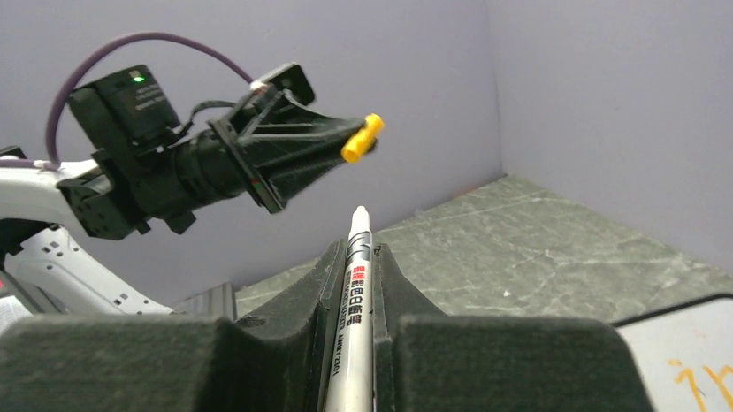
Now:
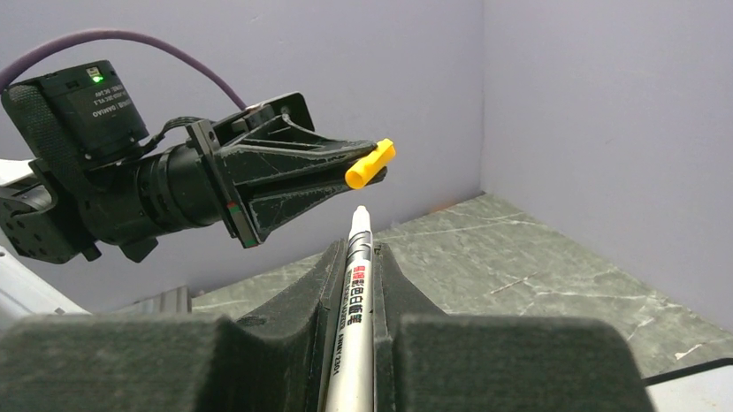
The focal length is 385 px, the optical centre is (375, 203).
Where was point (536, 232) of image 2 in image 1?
[558, 207]
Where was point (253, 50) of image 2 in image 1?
[270, 60]
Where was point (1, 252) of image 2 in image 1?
[75, 247]
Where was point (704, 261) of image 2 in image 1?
[726, 216]
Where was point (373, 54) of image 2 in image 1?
[381, 51]
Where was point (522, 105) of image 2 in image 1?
[532, 83]
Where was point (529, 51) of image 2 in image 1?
[532, 29]
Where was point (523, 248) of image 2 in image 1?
[545, 223]
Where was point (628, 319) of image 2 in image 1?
[651, 281]
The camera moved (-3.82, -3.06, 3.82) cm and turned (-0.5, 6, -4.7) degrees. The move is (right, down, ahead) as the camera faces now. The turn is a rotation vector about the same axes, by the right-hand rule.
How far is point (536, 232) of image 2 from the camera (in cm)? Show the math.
Same point in image 1: (558, 207)
Lens distortion: small
With the camera's turn undone = (558, 207) rotated by (0.5, -6, 4.7) degrees = (510, 216)
Shift in x = 510 − 536 = -26 px
Pixels from centre = 510 − 375 = 135 px
Depth = (focal length × move right − pixels from centre × move ahead) ÷ shift = (385 × (-3.82) − 135 × 3.82) ÷ (-26) = (-1470.7 − 515.7) ÷ (-26) = -1986.4 ÷ (-26) = 76.4 cm
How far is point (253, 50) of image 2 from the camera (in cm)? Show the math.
Same point in image 1: (270, 60)
Lens distortion: small
With the camera's turn undone = (270, 60) rotated by (0.5, -6, 4.7) degrees = (238, 41)
Shift in x = 238 − 253 = -15 px
Pixels from centre = 238 − 375 = -137 px
Depth = (focal length × move right − pixels from centre × move ahead) ÷ shift = (385 × (-3.82) − (-137) × 3.82) ÷ (-15) = (-1470.7 − (-523.34)) ÷ (-15) = -947.36 ÷ (-15) = 63.2 cm
